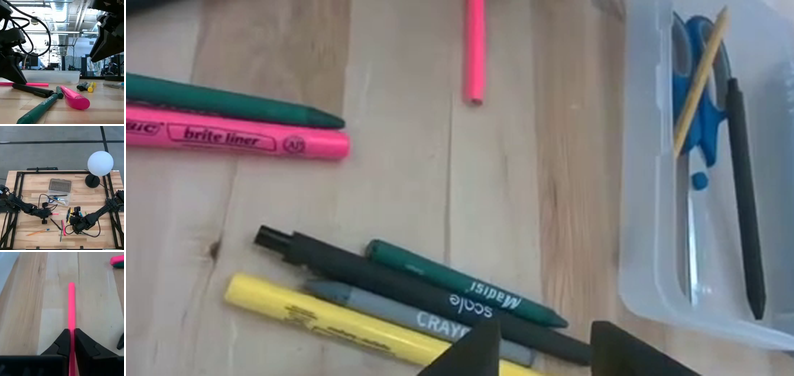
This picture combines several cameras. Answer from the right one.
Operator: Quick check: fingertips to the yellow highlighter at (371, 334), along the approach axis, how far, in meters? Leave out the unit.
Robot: 0.036
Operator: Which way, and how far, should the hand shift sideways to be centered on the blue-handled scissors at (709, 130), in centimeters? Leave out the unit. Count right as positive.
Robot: 10.9
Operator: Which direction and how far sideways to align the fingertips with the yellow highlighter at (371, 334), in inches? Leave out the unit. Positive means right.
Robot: -2.1
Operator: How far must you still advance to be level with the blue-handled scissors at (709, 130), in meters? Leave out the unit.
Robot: 0.186
